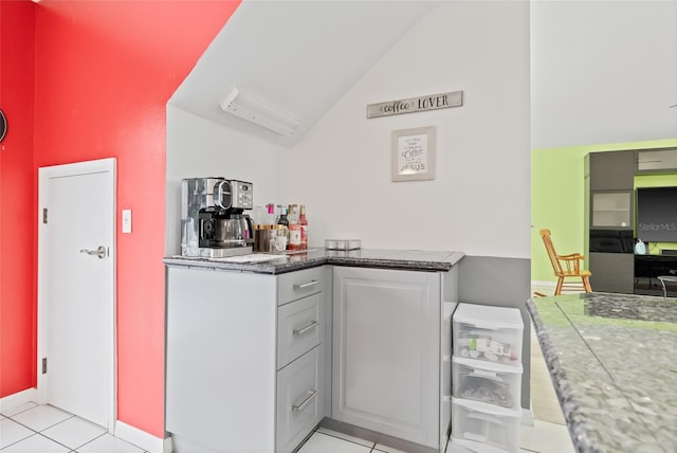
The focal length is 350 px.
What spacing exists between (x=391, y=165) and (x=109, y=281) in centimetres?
199

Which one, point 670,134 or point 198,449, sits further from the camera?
point 670,134

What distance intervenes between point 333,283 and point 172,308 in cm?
89

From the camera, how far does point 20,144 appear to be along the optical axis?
7.97ft

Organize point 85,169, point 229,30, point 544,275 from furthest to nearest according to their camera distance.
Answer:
point 544,275
point 85,169
point 229,30

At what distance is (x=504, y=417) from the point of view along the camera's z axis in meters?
1.84

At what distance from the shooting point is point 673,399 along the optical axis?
401 millimetres

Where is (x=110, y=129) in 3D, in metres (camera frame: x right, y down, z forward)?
(-1.41, -0.60, 2.15)

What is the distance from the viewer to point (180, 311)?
1855 millimetres

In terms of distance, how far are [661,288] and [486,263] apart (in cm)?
522

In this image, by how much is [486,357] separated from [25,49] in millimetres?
3650

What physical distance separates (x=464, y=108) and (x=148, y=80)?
1.97m

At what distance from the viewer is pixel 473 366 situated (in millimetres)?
1870

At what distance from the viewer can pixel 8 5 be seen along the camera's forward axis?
7.80 ft

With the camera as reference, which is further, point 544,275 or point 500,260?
point 544,275

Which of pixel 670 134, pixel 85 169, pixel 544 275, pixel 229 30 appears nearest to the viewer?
pixel 229 30

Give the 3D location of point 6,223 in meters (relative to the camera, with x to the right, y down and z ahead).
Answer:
(-2.23, -0.02, 2.34)

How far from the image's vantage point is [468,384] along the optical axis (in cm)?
198

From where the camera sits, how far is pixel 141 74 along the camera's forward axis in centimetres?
203

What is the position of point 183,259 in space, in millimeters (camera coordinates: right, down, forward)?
(-812, 175, 1820)

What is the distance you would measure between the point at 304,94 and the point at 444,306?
171 centimetres

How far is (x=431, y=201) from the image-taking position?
2432 millimetres

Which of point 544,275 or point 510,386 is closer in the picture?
point 510,386
